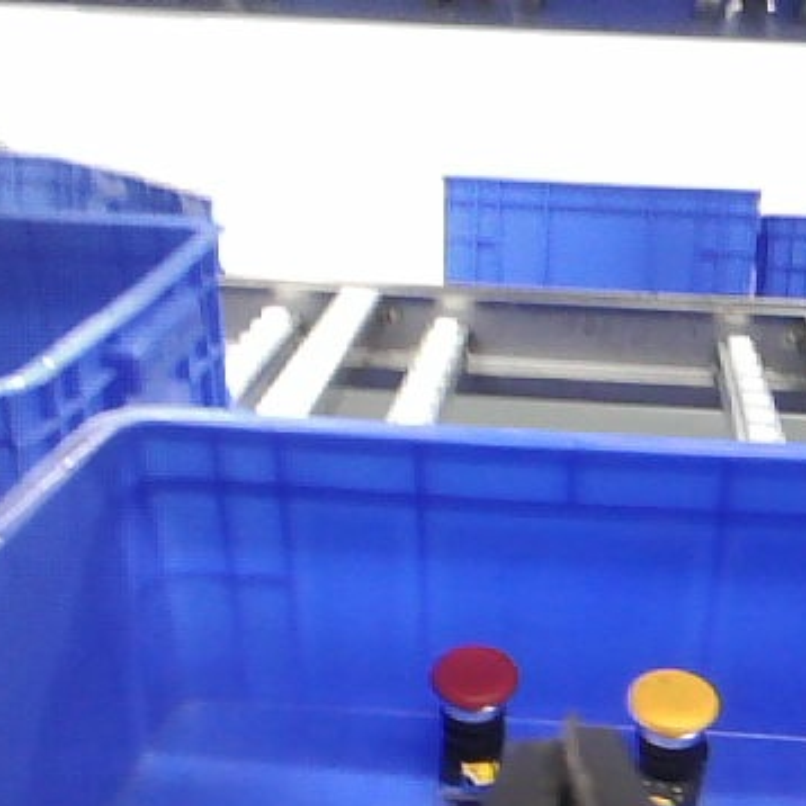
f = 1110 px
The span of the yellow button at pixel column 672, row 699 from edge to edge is 38 millimeters.
